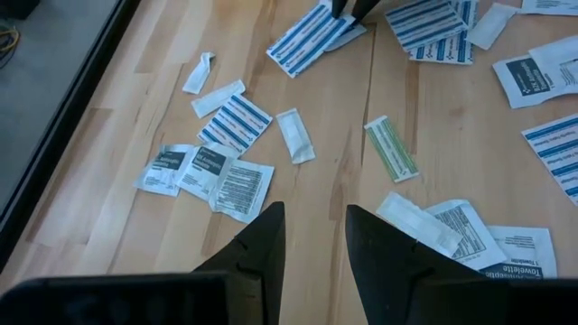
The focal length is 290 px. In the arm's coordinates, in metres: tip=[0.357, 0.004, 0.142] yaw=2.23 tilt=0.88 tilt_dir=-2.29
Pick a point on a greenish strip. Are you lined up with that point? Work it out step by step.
Greenish strip: pixel (394, 175)
Spot straight below the gripper: (344, 272)
Offset right in the picture ≈ 0.048 m
Offset up in the picture ≈ 0.073 m
Picture right, in the arm's axes = (cos(yaw), sin(yaw)) = (cos(2.23), sin(2.23)) = (-0.612, 0.790)
Picture up, in the arm's axes = (-sin(yaw), cos(yaw)) = (-0.790, -0.612)
Move = offset right × picture right + offset up × picture up = 0.048 × (-0.612, 0.790) + 0.073 × (-0.790, -0.612) = (-0.087, -0.007) m
Goal = tip + move = (0.357, 0.004) + (-0.087, -0.007) = (0.270, -0.003) m
Distance to move = √((-0.087)² + (-0.007)²) = 0.087 m
Lined up (within 0.02 m)? 0.087 ≥ 0.02, so no
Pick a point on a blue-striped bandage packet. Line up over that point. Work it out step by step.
Blue-striped bandage packet: pixel (239, 122)
Spot straight below the gripper: (344, 272)
Offset right in the picture ≈ -0.093 m
Offset up in the picture ≈ 0.149 m
Picture right, in the arm's axes = (cos(yaw), sin(yaw)) = (cos(2.23), sin(2.23)) = (-0.612, 0.790)
Picture up, in the arm's axes = (-sin(yaw), cos(yaw)) = (-0.790, -0.612)
Move = offset right × picture right + offset up × picture up = -0.093 × (-0.612, 0.790) + 0.149 × (-0.790, -0.612) = (-0.061, -0.165) m
Goal = tip + move = (0.357, 0.004) + (-0.061, -0.165) = (0.296, -0.161) m
Distance to move = √((-0.061)² + (-0.165)²) = 0.176 m
Lined up already (within 0.02 m)? 0.176 ≥ 0.02, so no
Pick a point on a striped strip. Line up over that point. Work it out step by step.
Striped strip: pixel (295, 32)
Spot straight below the gripper: (344, 272)
Offset right in the picture ≈ -0.031 m
Offset up in the picture ≈ 0.259 m
Picture right, in the arm's axes = (cos(yaw), sin(yaw)) = (cos(2.23), sin(2.23)) = (-0.612, 0.790)
Picture up, in the arm's axes = (-sin(yaw), cos(yaw)) = (-0.790, -0.612)
Move = offset right × picture right + offset up × picture up = -0.031 × (-0.612, 0.790) + 0.259 × (-0.790, -0.612) = (-0.186, -0.183) m
Goal = tip + move = (0.357, 0.004) + (-0.186, -0.183) = (0.171, -0.179) m
Distance to move = √((-0.186)² + (-0.183)²) = 0.261 m
Lined up already (within 0.02 m)? 0.261 ≥ 0.02, so no
